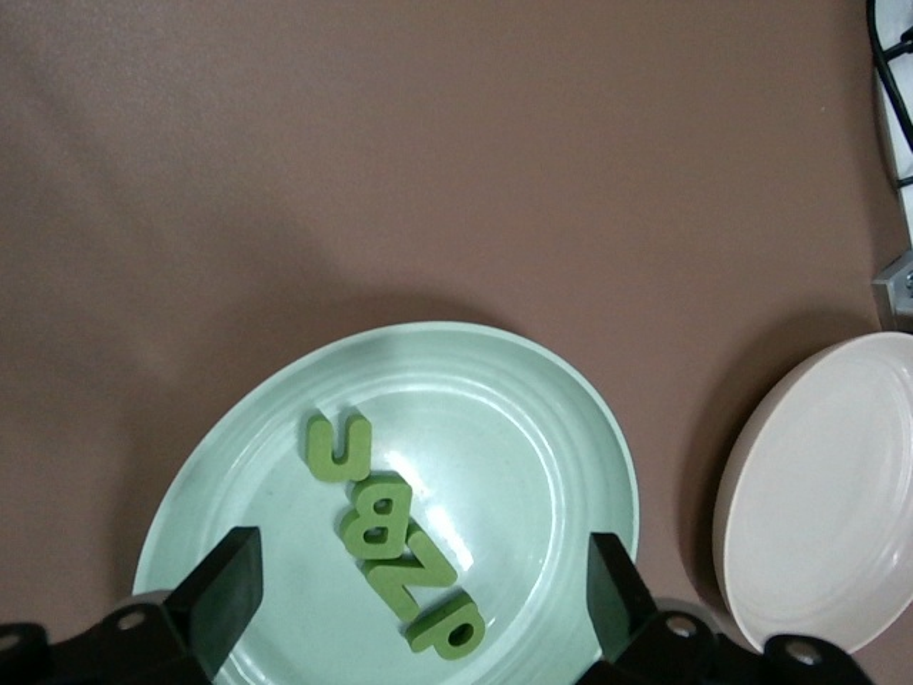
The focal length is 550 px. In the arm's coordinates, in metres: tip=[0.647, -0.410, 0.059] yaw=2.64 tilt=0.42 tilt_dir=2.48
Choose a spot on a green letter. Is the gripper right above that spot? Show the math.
Green letter: pixel (353, 467)
Going straight down, the gripper lands at: (379, 493)
Offset right in the picture ~ -0.009 m
Offset up in the picture ~ 0.012 m
Picture right, in the arm's axes = (cos(yaw), sin(yaw)) = (cos(2.64), sin(2.64)) = (-0.877, 0.481)
Picture up, in the arm's axes = (-sin(yaw), cos(yaw)) = (-0.481, -0.877)
Move = offset right * picture right + offset up * picture up = -0.009 * (-0.877, 0.481) + 0.012 * (-0.481, -0.877) = (0.002, -0.015) m
Target = tip + move = (0.647, -0.410) + (0.002, -0.015) = (0.649, -0.425) m
Distance to move = sqrt(0.002**2 + (-0.015)**2) = 0.015 m
Lined up (within 0.02 m)? 0.015 < 0.02, so yes
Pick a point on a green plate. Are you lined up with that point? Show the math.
Green plate: pixel (508, 448)
Going straight down, the gripper lands at: (379, 493)
Offset right in the picture ~ 0.059 m
Offset up in the picture ~ 0.007 m
Picture right, in the arm's axes = (cos(yaw), sin(yaw)) = (cos(2.64), sin(2.64)) = (-0.877, 0.481)
Picture up, in the arm's axes = (-sin(yaw), cos(yaw)) = (-0.481, -0.877)
Move = offset right * picture right + offset up * picture up = 0.059 * (-0.877, 0.481) + 0.007 * (-0.481, -0.877) = (-0.055, 0.022) m
Target = tip + move = (0.647, -0.410) + (-0.055, 0.022) = (0.592, -0.388) m
Distance to move = sqrt((-0.055)**2 + 0.022**2) = 0.059 m
Lined up (within 0.02 m)? 0.059 >= 0.02, so no
